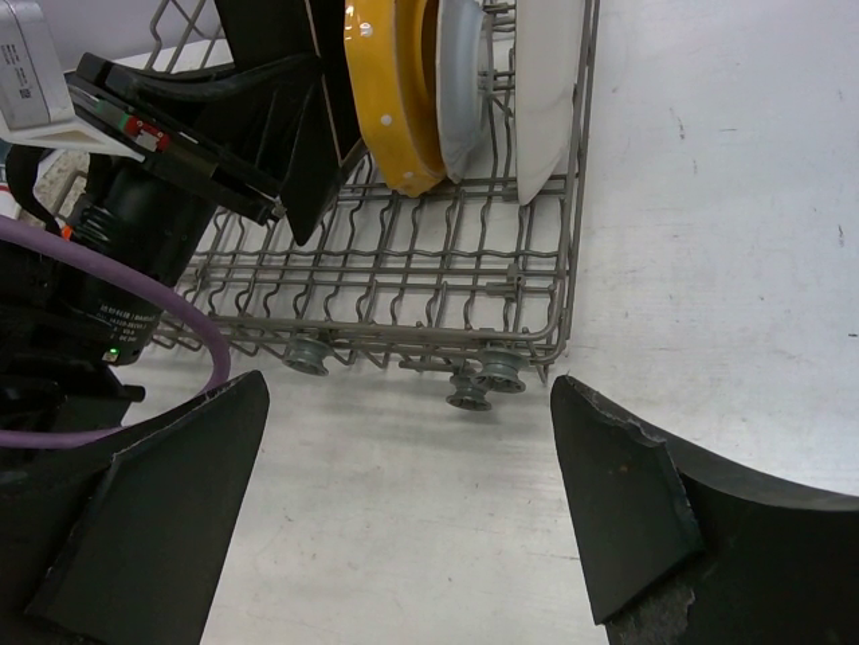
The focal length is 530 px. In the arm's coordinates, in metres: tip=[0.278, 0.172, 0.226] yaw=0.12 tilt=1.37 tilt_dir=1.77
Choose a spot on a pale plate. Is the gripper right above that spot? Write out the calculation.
Pale plate: pixel (546, 23)
Where the gripper would land: (529, 502)
Offset right in the image ≈ 0.052 m
Offset up in the image ≈ 0.213 m
Image right, in the arm's axes = (cos(yaw), sin(yaw)) = (cos(0.12), sin(0.12)) = (0.993, 0.120)
Image up, in the arm's axes = (-sin(yaw), cos(yaw)) = (-0.120, 0.993)
Move = offset right · image right + offset up · image up = 0.052 · (0.993, 0.120) + 0.213 · (-0.120, 0.993) = (0.026, 0.218) m
Goal = tip + move = (0.278, 0.172) + (0.026, 0.218) = (0.304, 0.390) m
Distance to move = √(0.026² + 0.218²) = 0.220 m
Lined up (within 0.02 m)? 0.220 ≥ 0.02, so no
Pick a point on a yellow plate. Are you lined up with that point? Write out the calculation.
Yellow plate: pixel (389, 34)
Where the gripper would land: (529, 502)
Offset right in the image ≈ -0.034 m
Offset up in the image ≈ 0.231 m
Image right, in the arm's axes = (cos(yaw), sin(yaw)) = (cos(0.12), sin(0.12)) = (0.993, 0.120)
Image up, in the arm's axes = (-sin(yaw), cos(yaw)) = (-0.120, 0.993)
Move = offset right · image right + offset up · image up = -0.034 · (0.993, 0.120) + 0.231 · (-0.120, 0.993) = (-0.061, 0.225) m
Goal = tip + move = (0.278, 0.172) + (-0.061, 0.225) = (0.217, 0.397) m
Distance to move = √((-0.061)² + 0.225²) = 0.233 m
Lined up (within 0.02 m)? 0.233 ≥ 0.02, so no
